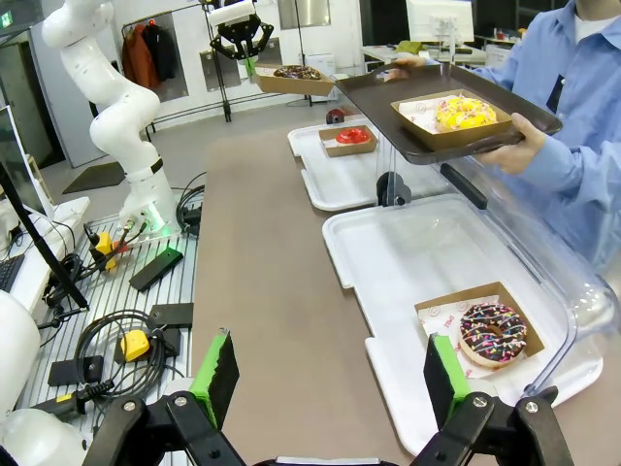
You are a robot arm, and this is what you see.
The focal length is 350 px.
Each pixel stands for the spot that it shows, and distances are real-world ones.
| straight-line distance pixel (170, 134) to pixel (199, 444) | 455.7 centimeters |
| front-most of pixel (134, 75), pixel (199, 444) | Pixel (199, 444) |
| pixel (425, 39) camera range | 260.0 centimeters |
| pixel (339, 404)-to-pixel (372, 321) depth gap | 7.4 centimeters |
